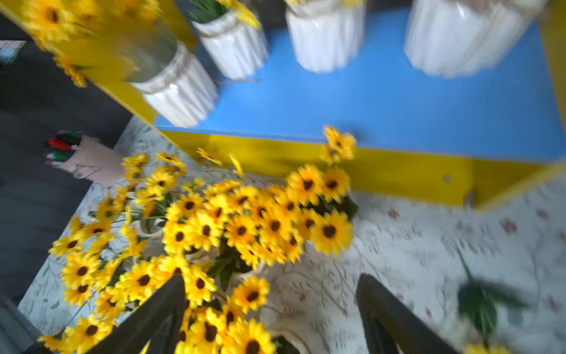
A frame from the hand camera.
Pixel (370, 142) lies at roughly 212 mm from the camera.
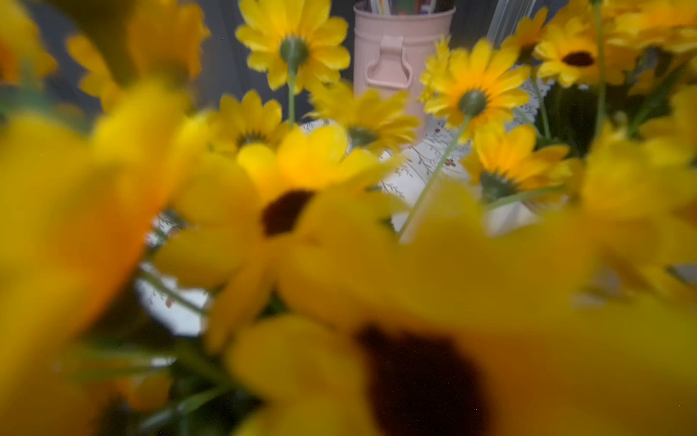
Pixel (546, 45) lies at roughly 133 mm from the camera.
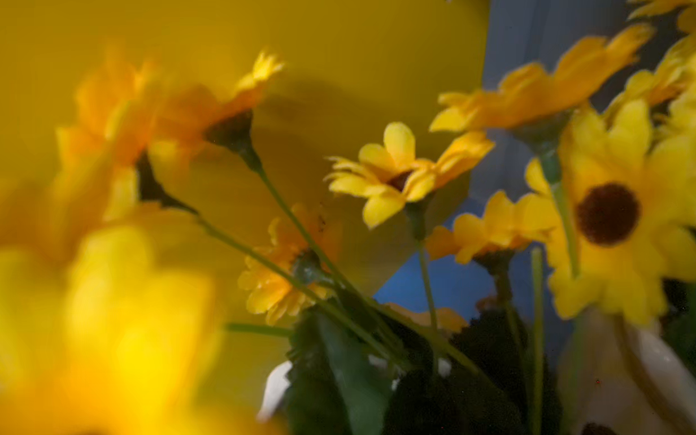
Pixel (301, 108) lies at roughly 127 mm from the camera.
